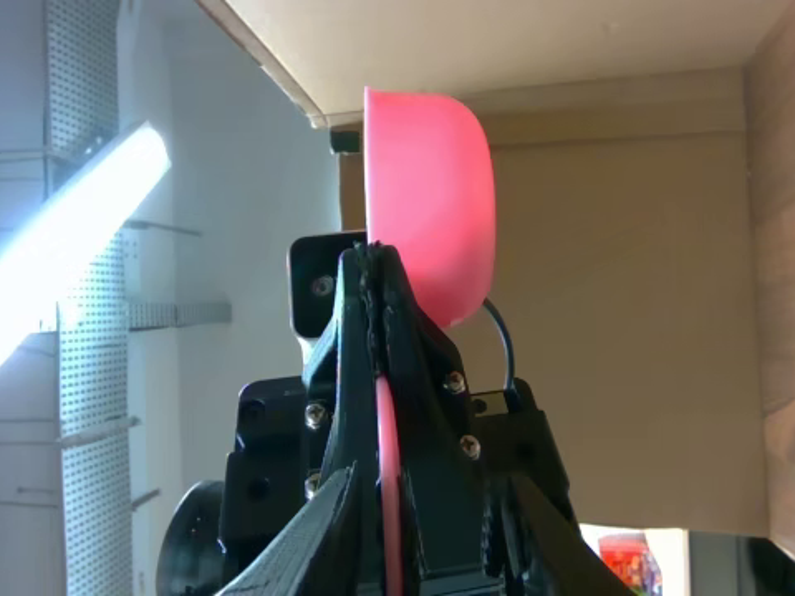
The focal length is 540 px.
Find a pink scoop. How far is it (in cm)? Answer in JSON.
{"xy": [428, 164], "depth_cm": 14.1}
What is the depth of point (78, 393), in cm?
215.7
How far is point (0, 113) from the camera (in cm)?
209.6
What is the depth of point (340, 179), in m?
1.050
